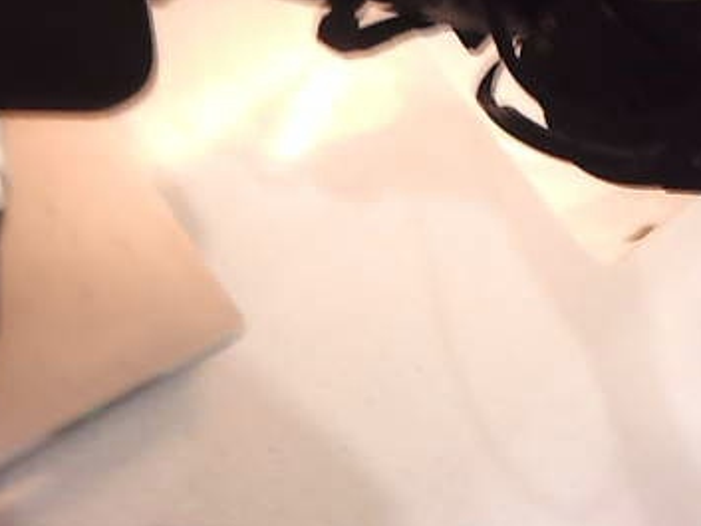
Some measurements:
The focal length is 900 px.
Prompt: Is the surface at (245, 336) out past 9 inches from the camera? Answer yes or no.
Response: Yes.

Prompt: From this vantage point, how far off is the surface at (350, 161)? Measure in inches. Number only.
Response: 18.5

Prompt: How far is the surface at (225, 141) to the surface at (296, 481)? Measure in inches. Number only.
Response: 6.4

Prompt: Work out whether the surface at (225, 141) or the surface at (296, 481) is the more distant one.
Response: surface at (225, 141)

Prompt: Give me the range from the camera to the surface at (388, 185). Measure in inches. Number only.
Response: 18.9

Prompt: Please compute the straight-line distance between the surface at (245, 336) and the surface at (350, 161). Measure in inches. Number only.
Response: 5.9

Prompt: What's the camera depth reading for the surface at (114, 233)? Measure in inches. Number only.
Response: 12.2

